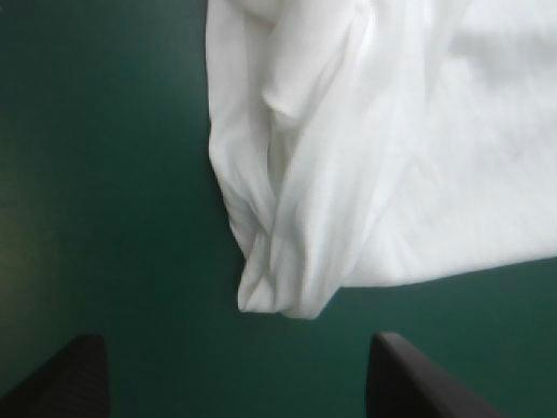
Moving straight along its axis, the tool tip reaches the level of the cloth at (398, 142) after 10 centimetres.
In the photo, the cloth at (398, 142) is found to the right of the gripper.
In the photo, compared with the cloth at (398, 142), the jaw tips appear lower.
